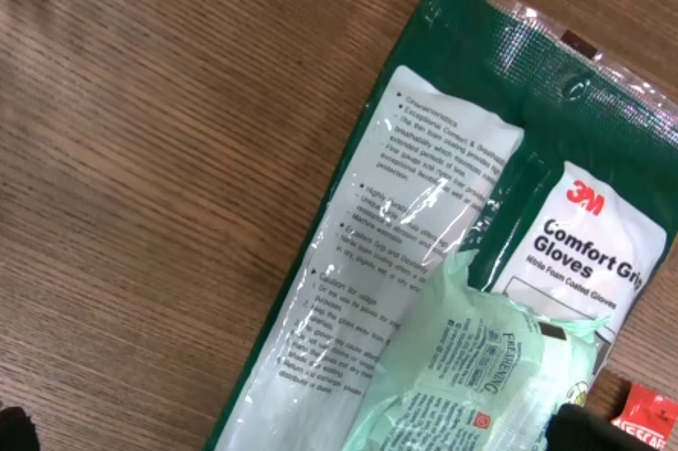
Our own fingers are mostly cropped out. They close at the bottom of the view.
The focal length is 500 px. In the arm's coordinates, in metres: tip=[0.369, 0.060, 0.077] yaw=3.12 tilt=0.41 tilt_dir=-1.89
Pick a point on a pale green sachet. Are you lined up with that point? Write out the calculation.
Pale green sachet: at (482, 366)
Going straight down, the gripper lands at: (262, 336)
Gap right in the picture ≈ 0.064 m
Gap up in the picture ≈ -0.001 m
Picture right, in the arm's axes = (cos(yaw), sin(yaw)) = (cos(3.12), sin(3.12)) = (-1.000, 0.022)
Picture up, in the arm's axes = (-sin(yaw), cos(yaw)) = (-0.022, -1.000)
Move = gap right × picture right + gap up × picture up = 0.064 × (-1.000, 0.022) + (-0.001) × (-0.022, -1.000) = (-0.064, 0.002) m
New position = tip + move = (0.369, 0.060) + (-0.064, 0.002) = (0.305, 0.062) m
Distance to move = √((-0.064)² + 0.002²) = 0.064 m
Lined up (within 0.02 m)? 0.064 ≥ 0.02, so no
